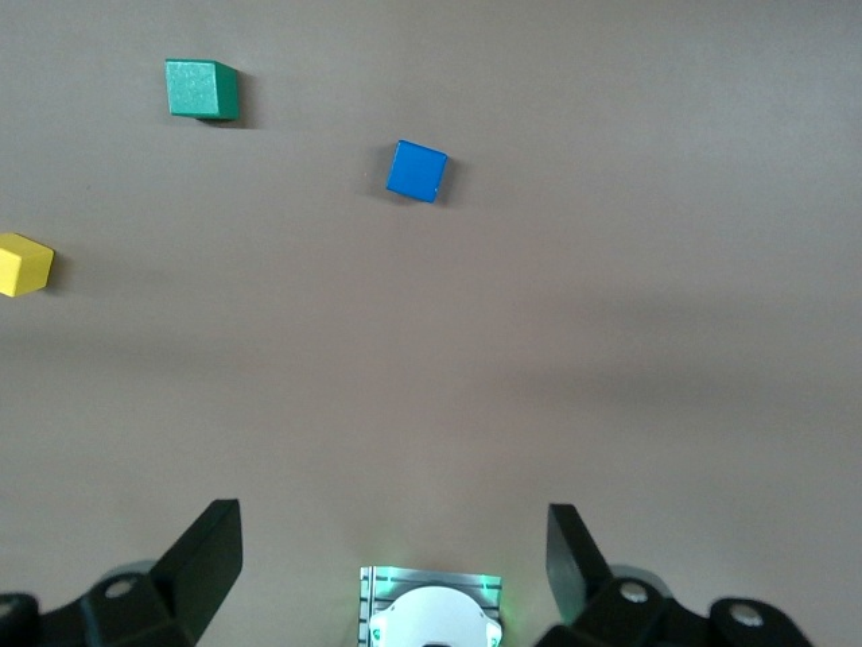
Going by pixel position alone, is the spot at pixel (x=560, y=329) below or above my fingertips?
above
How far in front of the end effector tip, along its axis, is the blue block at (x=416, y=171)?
36.7 centimetres
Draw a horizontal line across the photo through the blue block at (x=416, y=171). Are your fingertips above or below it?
below
